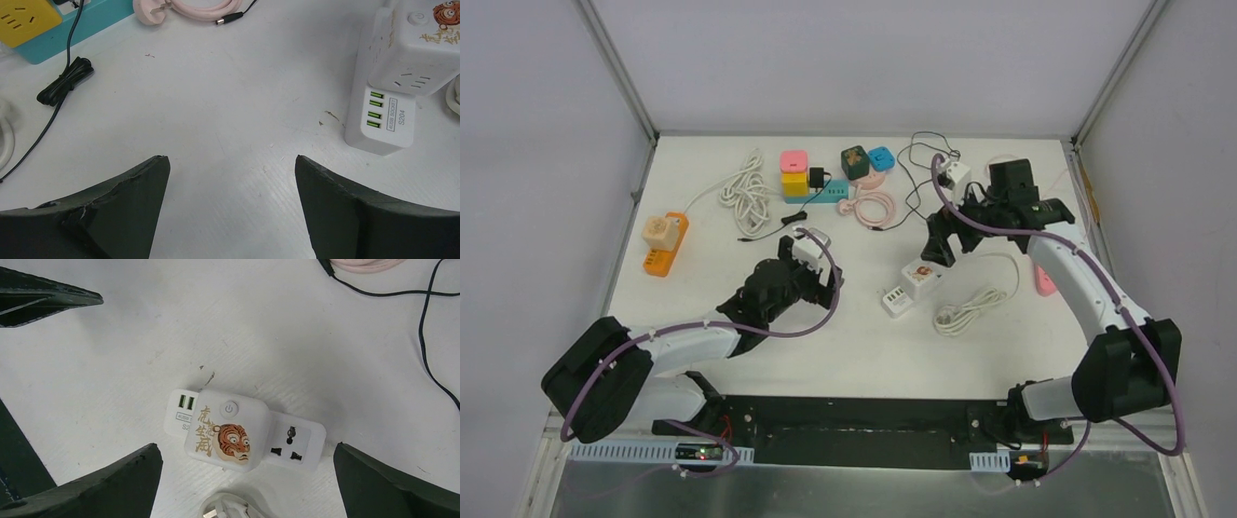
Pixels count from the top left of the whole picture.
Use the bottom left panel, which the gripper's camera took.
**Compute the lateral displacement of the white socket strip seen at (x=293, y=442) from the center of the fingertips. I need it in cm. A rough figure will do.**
right 4

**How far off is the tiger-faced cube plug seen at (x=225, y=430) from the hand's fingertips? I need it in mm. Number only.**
62

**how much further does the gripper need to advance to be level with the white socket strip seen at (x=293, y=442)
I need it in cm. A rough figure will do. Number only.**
7

